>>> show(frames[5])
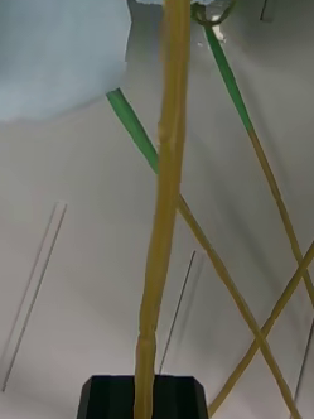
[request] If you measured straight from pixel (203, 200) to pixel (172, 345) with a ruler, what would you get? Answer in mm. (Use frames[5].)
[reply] ~59 millimeters
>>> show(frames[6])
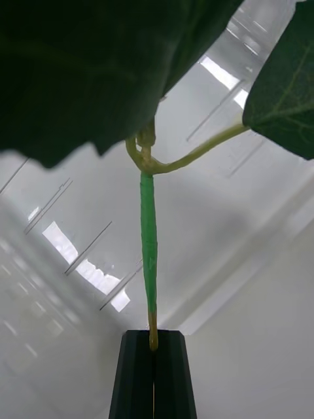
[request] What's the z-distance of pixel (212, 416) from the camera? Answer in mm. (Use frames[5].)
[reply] ~199 millimeters
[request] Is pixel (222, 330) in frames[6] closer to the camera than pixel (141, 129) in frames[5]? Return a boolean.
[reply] false
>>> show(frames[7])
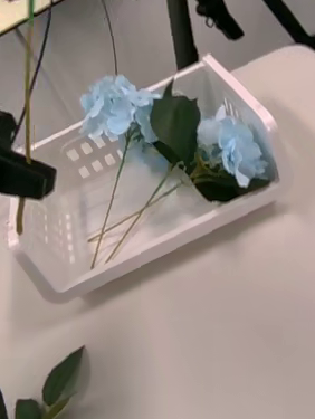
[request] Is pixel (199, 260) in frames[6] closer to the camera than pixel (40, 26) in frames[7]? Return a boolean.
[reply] true
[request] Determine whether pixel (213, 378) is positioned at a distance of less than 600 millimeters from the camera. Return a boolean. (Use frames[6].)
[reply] true
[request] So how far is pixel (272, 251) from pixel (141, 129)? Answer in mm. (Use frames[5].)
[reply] ~73 millimeters
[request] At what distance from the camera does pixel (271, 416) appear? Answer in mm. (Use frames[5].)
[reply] ~199 millimeters
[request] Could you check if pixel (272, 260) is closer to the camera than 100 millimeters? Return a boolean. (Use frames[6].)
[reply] false
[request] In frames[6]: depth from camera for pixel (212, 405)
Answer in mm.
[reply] ~250 millimeters
